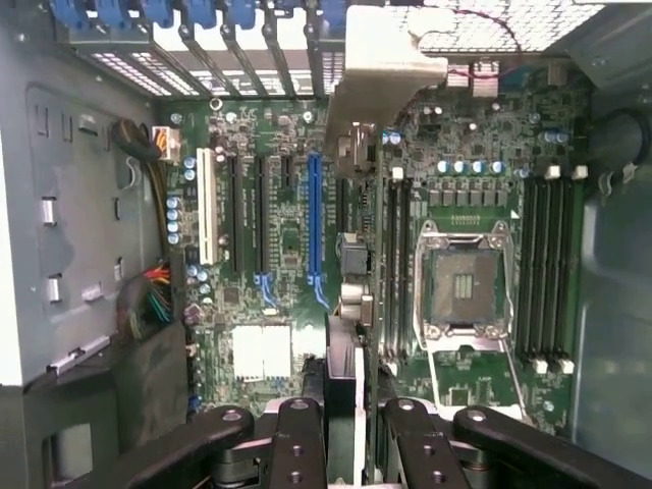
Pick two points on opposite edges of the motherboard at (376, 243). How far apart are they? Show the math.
True span ≈ 31.6 cm
Edges: (168, 231), (577, 255)
Span in the image = sqrt((577 - 168)^2 + (255 - 231)^2) = 410 px
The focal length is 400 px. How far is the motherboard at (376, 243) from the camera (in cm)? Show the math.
Depth = focal length * true span / span in the image = 400 * 31.6 / 410 = 30.8 cm
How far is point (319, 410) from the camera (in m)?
0.107
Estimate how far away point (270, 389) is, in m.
0.324
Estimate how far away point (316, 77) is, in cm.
25.4
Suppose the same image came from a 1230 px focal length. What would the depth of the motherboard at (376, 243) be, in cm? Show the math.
Depth = focal length * true span / span in the image = 1230 * 31.6 / 410 = 94.8 cm
